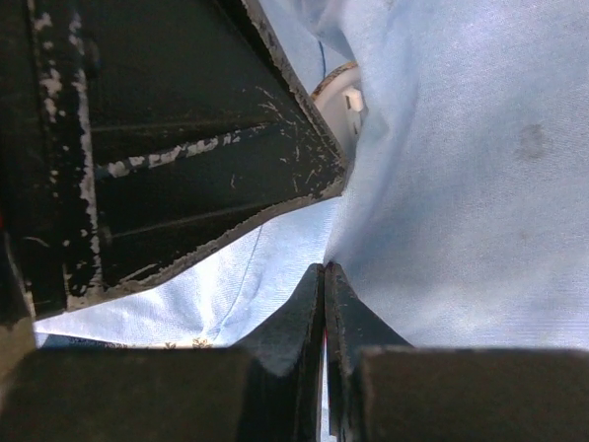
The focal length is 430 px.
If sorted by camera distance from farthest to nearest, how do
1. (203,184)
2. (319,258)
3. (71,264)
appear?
(319,258) → (203,184) → (71,264)

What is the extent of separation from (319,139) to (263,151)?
2.0 centimetres

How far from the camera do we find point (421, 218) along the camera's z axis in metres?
0.15

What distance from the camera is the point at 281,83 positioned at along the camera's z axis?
0.311 feet

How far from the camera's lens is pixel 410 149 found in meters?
0.15

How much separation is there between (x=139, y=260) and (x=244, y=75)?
0.04m

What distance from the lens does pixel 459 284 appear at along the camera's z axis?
0.486 ft

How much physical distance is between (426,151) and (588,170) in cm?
5.3

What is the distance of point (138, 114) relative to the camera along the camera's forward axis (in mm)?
73

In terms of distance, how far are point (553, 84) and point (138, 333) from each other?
18.8cm

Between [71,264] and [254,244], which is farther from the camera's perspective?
[254,244]

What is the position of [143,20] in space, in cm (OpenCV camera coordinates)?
(-2.3, -3.1, 6.8)

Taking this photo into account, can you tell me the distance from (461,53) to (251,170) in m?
0.09

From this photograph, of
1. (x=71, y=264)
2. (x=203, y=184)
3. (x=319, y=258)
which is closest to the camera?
(x=71, y=264)

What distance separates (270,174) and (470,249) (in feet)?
0.27

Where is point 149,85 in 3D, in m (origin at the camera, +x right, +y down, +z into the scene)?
(-0.024, -0.022, 0.072)

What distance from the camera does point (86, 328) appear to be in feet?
0.64

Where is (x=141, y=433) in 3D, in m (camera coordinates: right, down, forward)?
(-0.011, 0.015, 0.030)

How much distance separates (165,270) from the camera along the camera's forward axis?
79 millimetres

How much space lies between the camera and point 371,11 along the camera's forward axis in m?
0.15

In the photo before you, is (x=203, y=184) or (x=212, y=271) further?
(x=212, y=271)

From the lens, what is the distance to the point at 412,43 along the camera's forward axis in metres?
0.14
